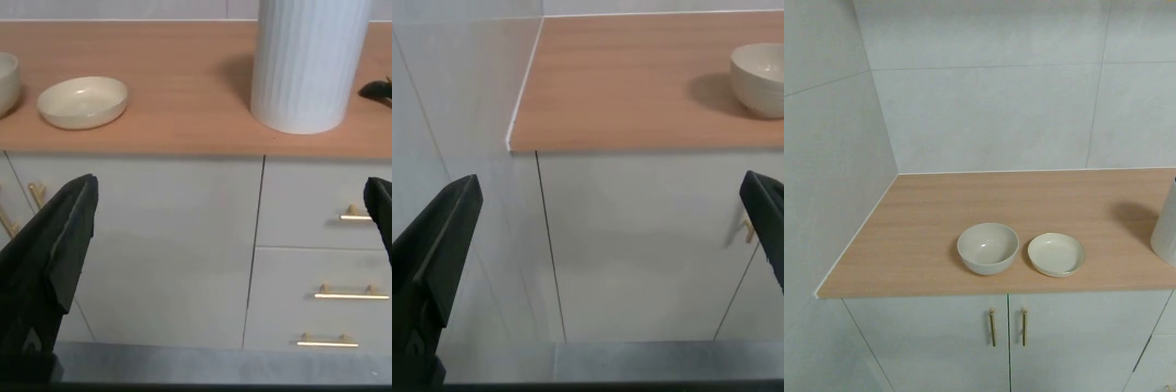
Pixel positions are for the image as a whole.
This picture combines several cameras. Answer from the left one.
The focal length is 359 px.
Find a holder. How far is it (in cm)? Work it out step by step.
Location: (309, 60)
Edge pixels: (253, 60), (357, 68)
Size in pixels = √((357 - 253)² + (68 - 60)²) = 104 px
True size ≈ 13.2 cm
Distance = focal length · true size / size in pixels = 359 · 13.2 / 104 = 45.6 cm
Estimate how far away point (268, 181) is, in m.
0.535
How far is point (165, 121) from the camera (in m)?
0.515
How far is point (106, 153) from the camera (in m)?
0.507
